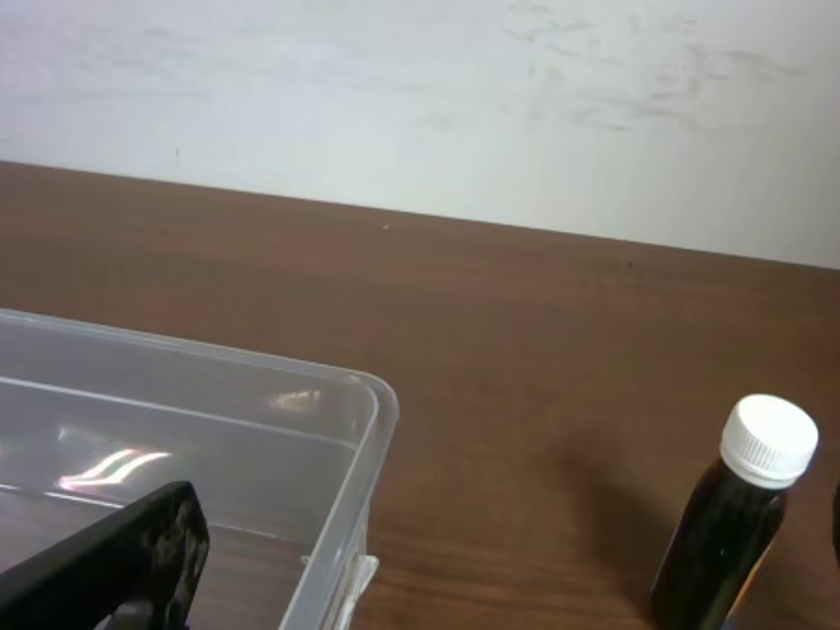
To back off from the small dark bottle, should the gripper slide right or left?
left
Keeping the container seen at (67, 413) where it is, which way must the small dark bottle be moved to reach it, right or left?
left
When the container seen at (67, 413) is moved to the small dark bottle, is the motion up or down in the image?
down
